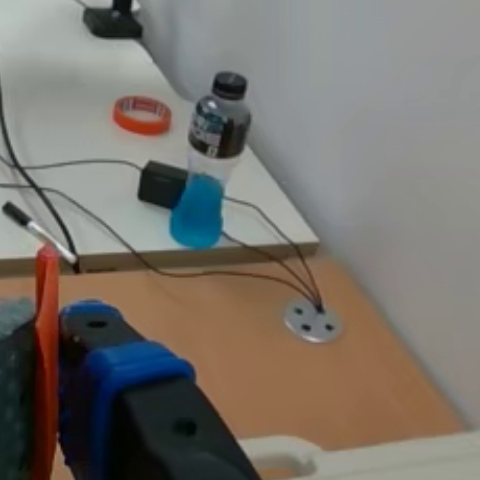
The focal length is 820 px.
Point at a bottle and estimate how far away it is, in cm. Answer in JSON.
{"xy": [218, 134], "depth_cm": 95.1}
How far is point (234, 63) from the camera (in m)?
1.322
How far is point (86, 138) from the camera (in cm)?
121.8
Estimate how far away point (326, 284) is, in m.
1.057
